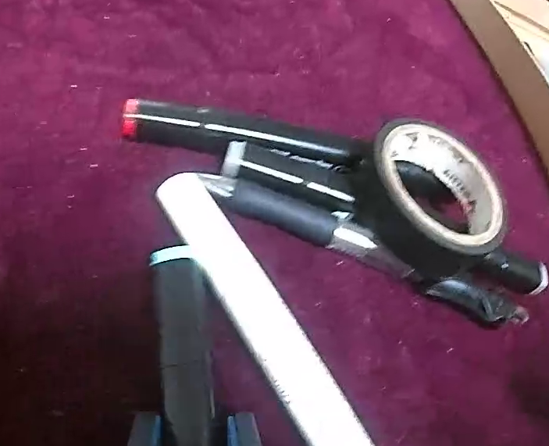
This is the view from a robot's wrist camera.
the surface at <447, 404> z-depth - 15.3 cm.
camera range to the surface at <304, 190> - 16.6 cm.
estimated 3D distance, the surface at <48, 149> to the surface at <447, 404> - 16.7 cm.
the surface at <9, 308> range from camera - 12.2 cm.
